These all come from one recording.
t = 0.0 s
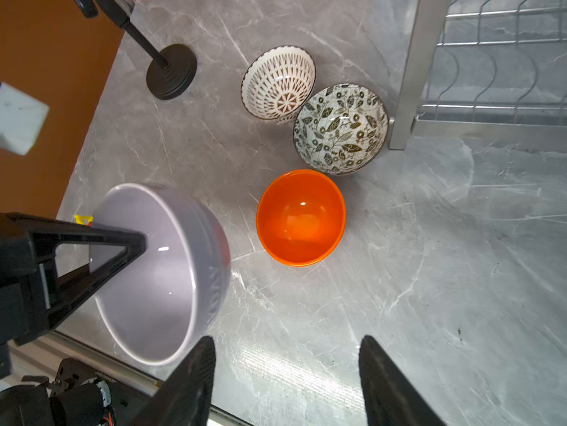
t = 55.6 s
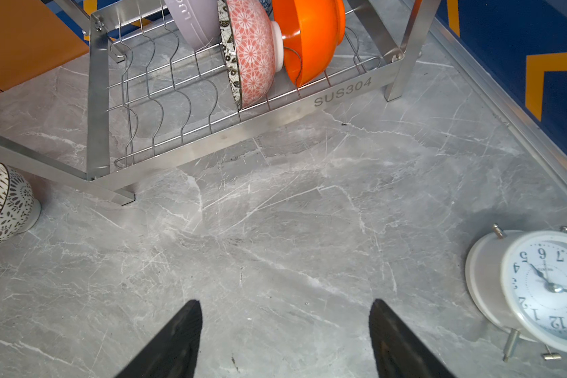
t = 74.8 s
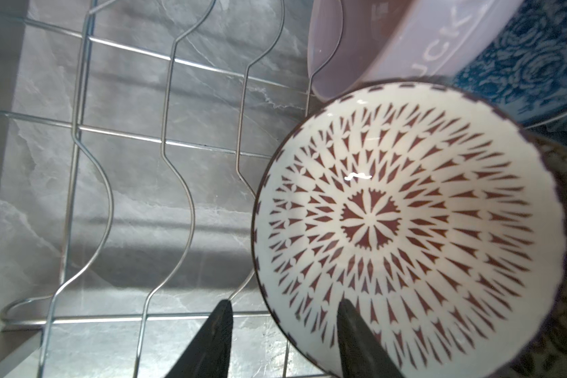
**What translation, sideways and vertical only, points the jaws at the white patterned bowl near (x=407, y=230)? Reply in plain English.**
Needs 6.7 centimetres to the right and 1.0 centimetres up to point at the white patterned bowl near (x=407, y=230).

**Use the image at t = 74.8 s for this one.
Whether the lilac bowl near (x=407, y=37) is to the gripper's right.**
Yes

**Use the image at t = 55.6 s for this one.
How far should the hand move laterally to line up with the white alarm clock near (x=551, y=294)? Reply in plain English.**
20.5 centimetres to the right, roughly.

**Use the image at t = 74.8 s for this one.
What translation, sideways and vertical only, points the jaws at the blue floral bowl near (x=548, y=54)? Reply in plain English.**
Shift 15.8 centimetres to the right and 9.1 centimetres up.

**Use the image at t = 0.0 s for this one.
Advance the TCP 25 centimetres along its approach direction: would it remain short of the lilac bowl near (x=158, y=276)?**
No

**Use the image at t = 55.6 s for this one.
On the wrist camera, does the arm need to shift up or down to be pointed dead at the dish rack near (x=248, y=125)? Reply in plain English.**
The gripper should go up.

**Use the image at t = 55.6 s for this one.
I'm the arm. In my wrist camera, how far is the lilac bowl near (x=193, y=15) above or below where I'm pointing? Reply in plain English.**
Moving 13.3 centimetres up aligns it.

